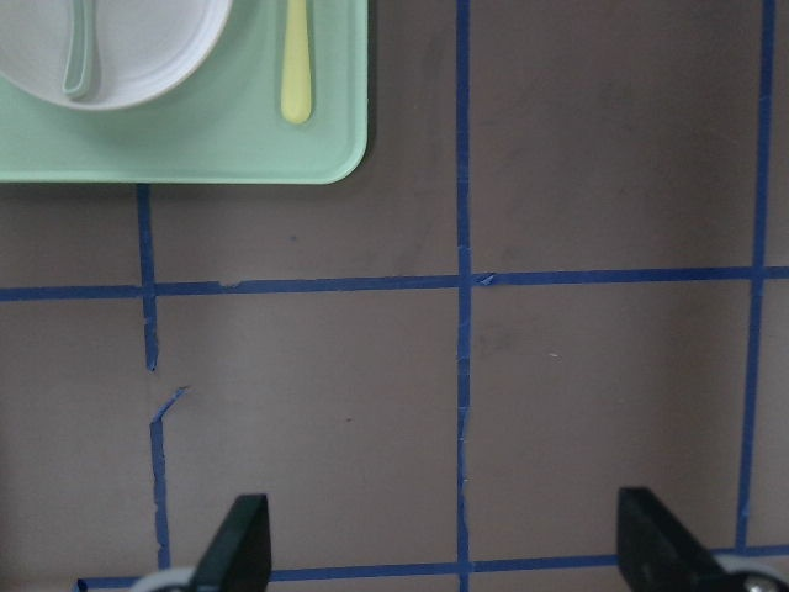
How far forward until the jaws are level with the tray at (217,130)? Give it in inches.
11.3 inches.

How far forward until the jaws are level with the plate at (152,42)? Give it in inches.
11.1 inches.

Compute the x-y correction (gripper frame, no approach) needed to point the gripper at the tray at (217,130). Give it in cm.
Left by 14.9 centimetres, then up by 15.5 centimetres.

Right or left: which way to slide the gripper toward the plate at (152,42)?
Left.

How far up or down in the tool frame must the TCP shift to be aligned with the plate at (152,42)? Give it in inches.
Up by 8.6 inches.

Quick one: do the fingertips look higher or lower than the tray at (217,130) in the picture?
Lower.

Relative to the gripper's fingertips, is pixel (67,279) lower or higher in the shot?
Higher.

